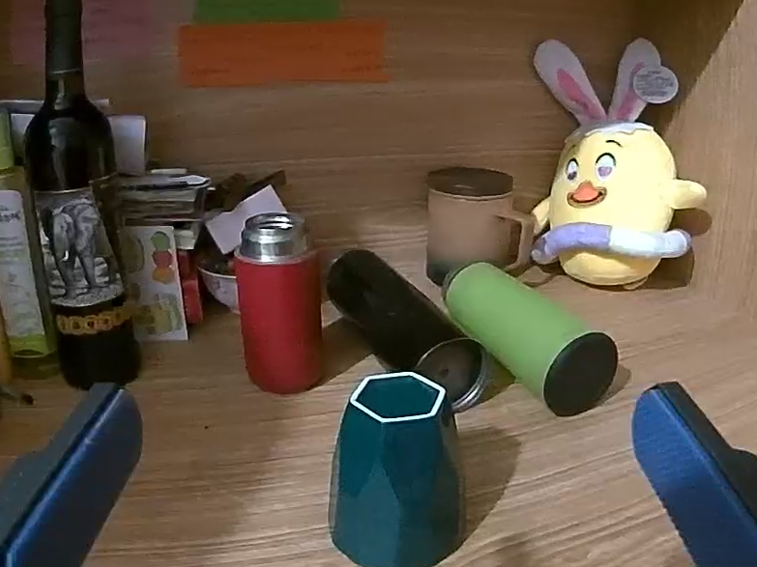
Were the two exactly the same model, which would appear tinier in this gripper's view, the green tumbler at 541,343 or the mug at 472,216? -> the mug
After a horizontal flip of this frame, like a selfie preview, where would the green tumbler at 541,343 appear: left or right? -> left
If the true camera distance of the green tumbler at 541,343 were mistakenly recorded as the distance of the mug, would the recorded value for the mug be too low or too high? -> too low
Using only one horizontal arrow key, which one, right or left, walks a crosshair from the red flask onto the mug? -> right
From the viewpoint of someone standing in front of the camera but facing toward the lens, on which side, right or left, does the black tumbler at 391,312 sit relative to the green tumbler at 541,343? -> right
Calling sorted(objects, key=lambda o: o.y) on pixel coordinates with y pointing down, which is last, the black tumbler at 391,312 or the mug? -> the black tumbler
